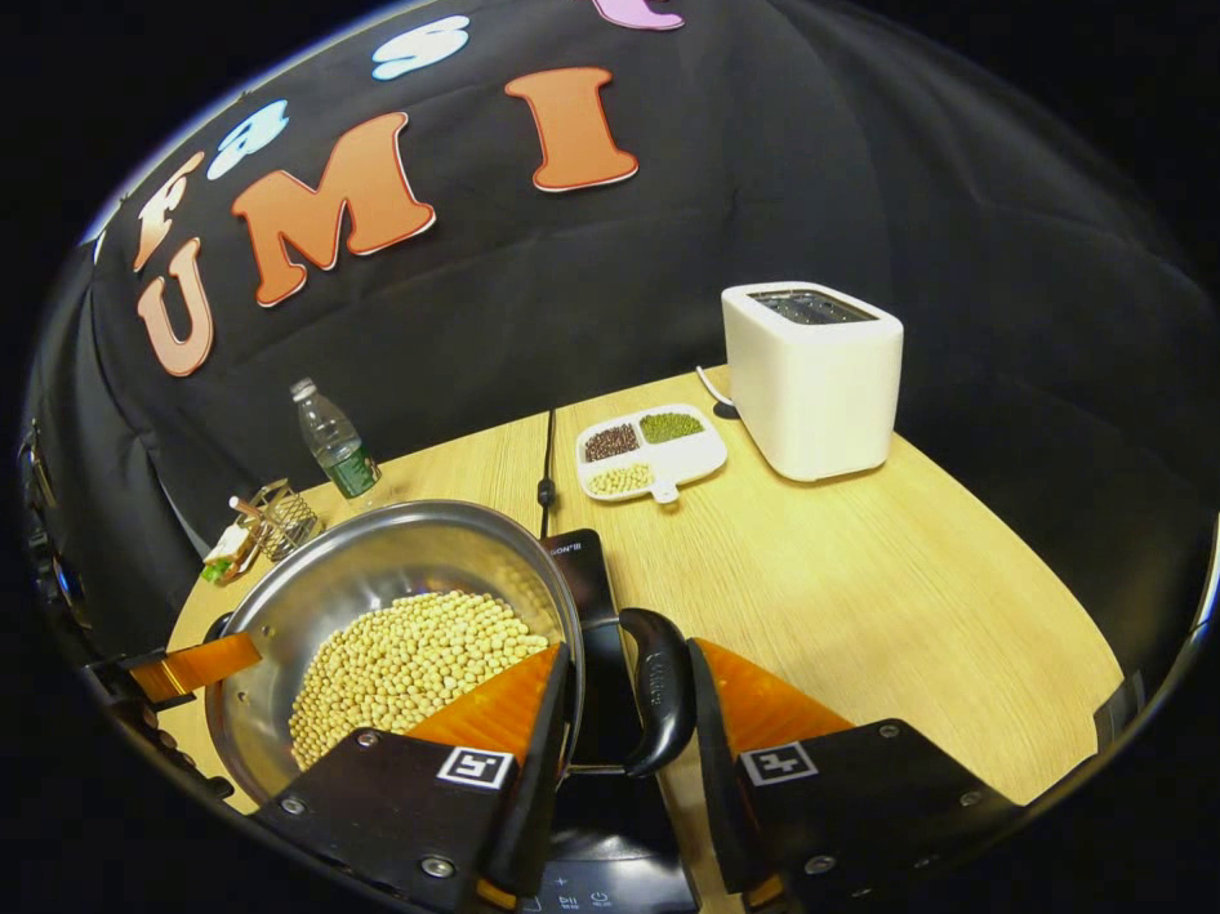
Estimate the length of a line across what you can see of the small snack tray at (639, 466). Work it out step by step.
Actual span ~ 15.4 cm
Opposite edges: (577, 476), (721, 439)
Span in the image = sqrt((721 - 577)**2 + (476 - 439)**2) = 149 px
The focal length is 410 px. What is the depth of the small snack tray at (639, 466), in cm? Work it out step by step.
Distance from the camera = focal length * actual span / span in the image = 410 * 15.4 / 149 = 42.4 cm
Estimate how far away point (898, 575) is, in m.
0.236
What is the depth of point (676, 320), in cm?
61.1
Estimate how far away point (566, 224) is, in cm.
49.1
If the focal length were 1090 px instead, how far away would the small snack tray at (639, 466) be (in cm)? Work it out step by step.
Distance from the camera = focal length * actual span / span in the image = 1090 * 15.4 / 149 = 112.7 cm
